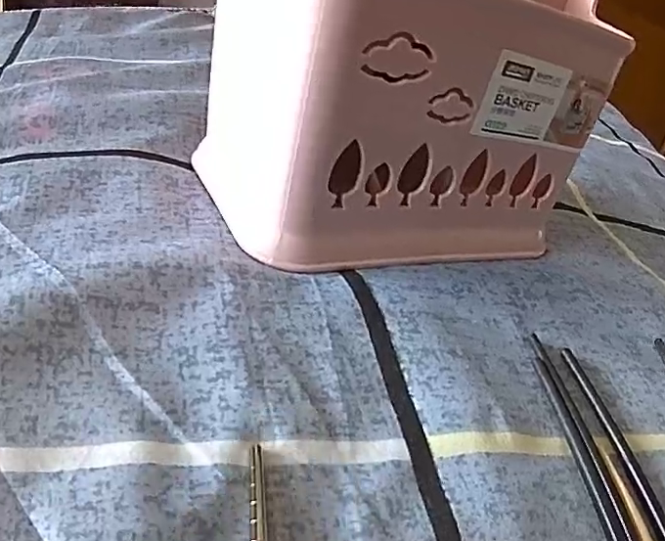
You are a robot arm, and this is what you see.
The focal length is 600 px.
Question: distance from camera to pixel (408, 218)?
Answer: 22.6 cm

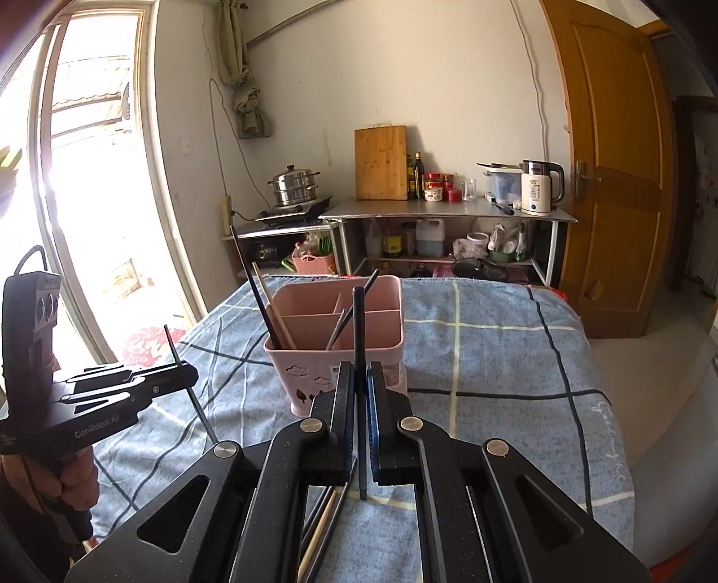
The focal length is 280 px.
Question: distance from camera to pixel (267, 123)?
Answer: 148.8 cm

